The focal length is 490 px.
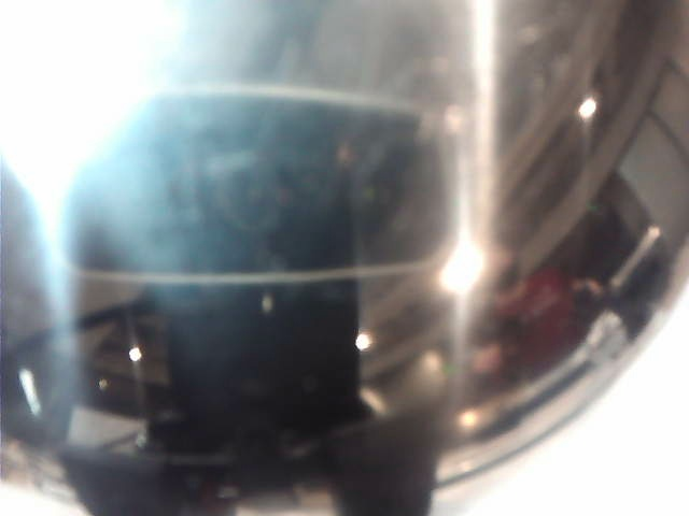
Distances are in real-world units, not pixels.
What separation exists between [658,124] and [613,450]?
0.634 feet

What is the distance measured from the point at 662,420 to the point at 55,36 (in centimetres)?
39.0

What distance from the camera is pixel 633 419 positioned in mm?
248

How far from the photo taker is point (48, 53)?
280 millimetres

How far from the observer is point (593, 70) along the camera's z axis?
30.5 centimetres

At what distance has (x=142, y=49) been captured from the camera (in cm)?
28.5

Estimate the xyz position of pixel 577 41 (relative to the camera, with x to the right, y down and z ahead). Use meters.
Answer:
(0.139, -0.136, 0.306)

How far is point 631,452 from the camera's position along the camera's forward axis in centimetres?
24.3

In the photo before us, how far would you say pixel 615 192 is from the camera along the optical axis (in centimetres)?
29.0

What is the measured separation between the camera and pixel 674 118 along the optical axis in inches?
11.70

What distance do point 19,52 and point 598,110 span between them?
342 mm

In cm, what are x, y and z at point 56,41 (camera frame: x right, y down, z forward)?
(-17.0, -12.5, 28.0)

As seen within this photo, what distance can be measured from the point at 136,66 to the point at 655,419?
1.119 feet

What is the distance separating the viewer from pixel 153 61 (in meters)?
0.286

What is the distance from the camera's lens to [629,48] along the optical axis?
30.4 cm

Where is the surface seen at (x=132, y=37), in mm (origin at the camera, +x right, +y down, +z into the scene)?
(-128, -129, 284)
